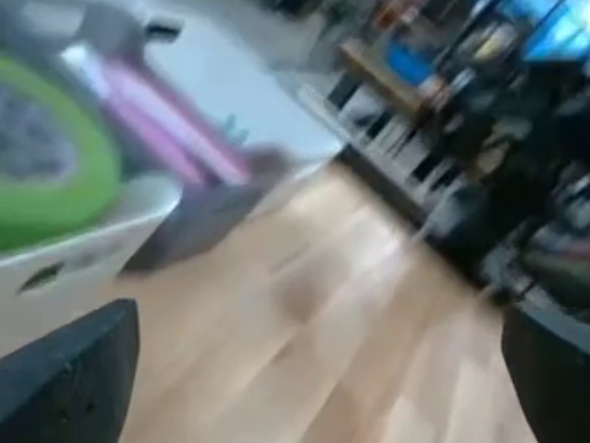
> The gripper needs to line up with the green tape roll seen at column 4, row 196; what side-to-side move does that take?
left 112 mm
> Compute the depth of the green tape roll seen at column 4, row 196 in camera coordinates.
around 215 mm
